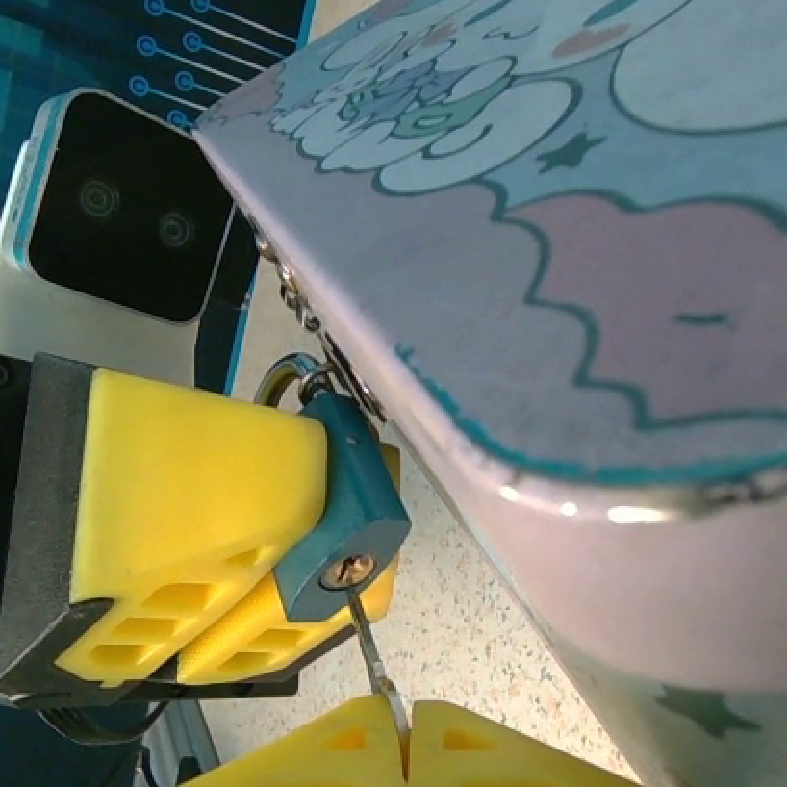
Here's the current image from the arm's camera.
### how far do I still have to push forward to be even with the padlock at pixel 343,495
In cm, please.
2.2

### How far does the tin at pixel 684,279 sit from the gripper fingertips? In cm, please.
6.5

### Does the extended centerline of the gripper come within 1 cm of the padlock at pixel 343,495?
No.

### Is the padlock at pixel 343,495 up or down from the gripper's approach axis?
up

